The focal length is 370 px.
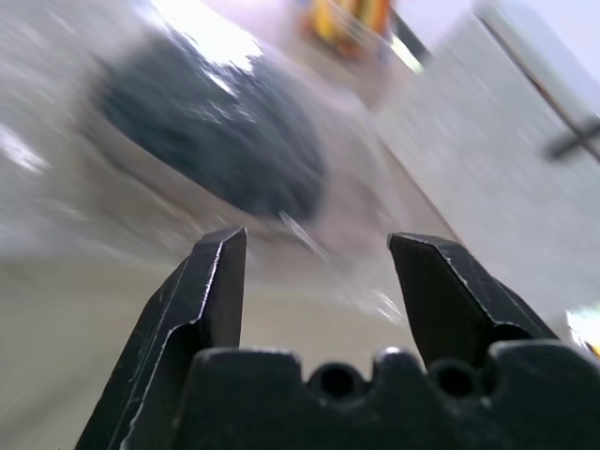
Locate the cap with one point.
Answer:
[216, 141]

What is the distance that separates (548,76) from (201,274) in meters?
0.33

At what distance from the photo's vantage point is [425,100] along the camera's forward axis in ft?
1.12

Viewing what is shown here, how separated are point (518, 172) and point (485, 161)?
0.03 meters

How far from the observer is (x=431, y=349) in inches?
3.27

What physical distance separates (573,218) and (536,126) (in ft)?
0.28

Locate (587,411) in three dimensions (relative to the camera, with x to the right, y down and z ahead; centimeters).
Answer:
(4.0, 2.6, 5.0)

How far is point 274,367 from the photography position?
58 millimetres

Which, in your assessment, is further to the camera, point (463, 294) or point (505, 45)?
point (505, 45)

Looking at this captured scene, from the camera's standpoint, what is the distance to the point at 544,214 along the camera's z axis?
319mm

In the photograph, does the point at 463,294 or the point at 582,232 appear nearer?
the point at 463,294

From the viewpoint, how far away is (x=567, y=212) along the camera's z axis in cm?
30.8

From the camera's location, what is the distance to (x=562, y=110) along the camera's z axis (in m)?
0.28

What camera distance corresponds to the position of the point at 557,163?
0.30m

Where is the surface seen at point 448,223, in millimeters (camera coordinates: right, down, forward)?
(154, 0, 369)

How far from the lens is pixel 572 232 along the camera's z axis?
12.27 inches

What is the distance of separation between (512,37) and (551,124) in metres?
0.08

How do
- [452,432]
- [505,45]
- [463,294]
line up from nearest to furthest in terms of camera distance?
[452,432], [463,294], [505,45]
